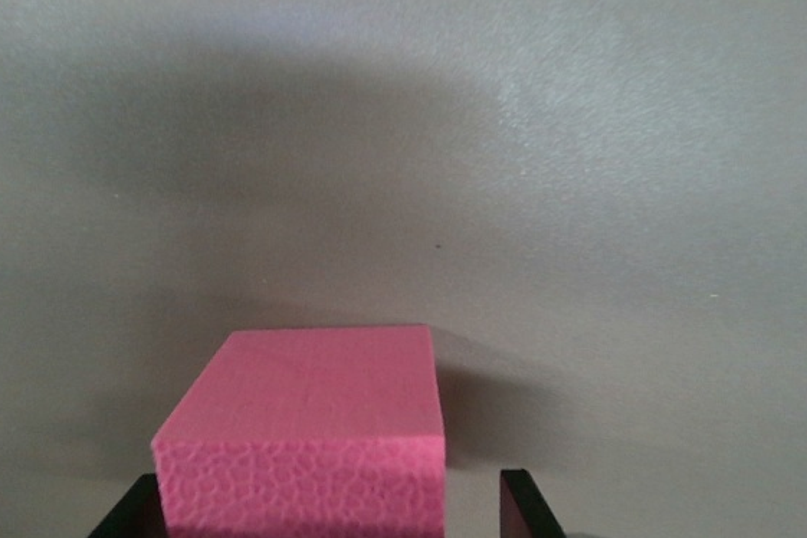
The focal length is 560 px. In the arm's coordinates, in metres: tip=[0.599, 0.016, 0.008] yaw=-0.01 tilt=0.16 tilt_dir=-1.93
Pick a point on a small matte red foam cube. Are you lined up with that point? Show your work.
Small matte red foam cube: pixel (302, 475)
Going straight down, the gripper lands at: (337, 478)
Error right in the picture ≈ -0.001 m
Error up in the picture ≈ 0.034 m
Picture right, in the arm's axes = (cos(yaw), sin(yaw)) = (cos(-0.01), sin(-0.01)) = (1.000, -0.010)
Picture up, in the arm's axes = (-sin(yaw), cos(yaw)) = (0.010, 1.000)
Move = error right * picture right + error up * picture up = -0.001 * (1.000, -0.010) + 0.034 * (0.010, 1.000) = (-0.001, 0.034) m
New position = tip + move = (0.599, 0.016) + (-0.001, 0.034) = (0.598, 0.050) m
Length of the move = sqrt((-0.001)^2 + 0.034^2) = 0.034 m
Lined up (within 0.02 m)? 0.034 >= 0.02, so no
